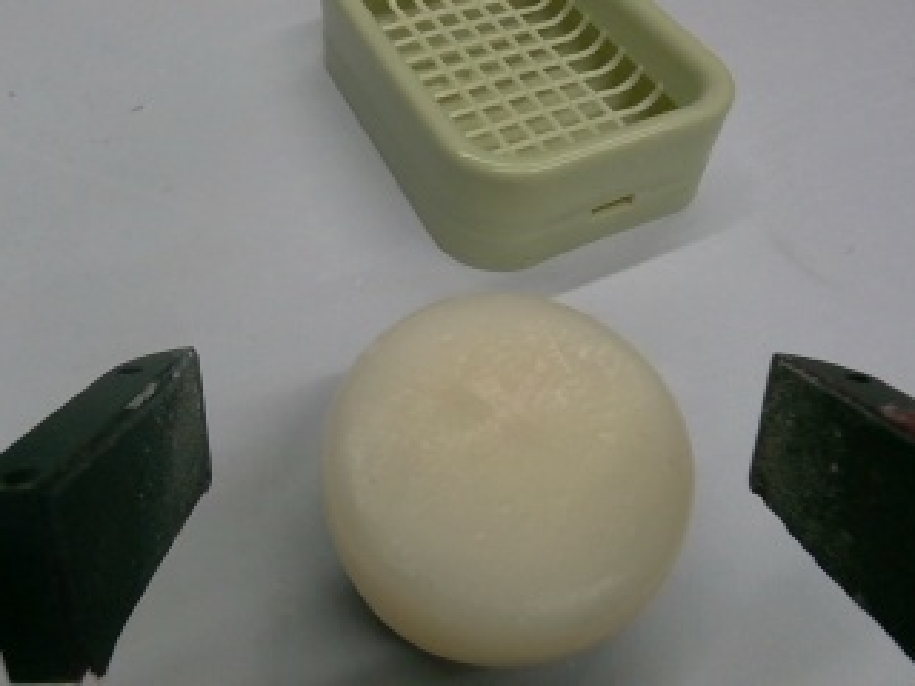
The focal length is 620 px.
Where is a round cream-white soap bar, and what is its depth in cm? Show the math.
Location: (507, 447)
Opposite edges: (324, 480), (690, 480)
Apparent span = 690 - 324 = 366 px
Actual span ≈ 6.3 cm
Depth = focal length * actual span / apparent span = 620 * 6.3 / 366 = 10.7 cm
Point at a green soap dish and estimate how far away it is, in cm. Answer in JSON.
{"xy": [541, 107], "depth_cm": 18.0}
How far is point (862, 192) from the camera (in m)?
0.187
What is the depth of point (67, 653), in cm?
6.4
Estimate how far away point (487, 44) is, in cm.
19.7
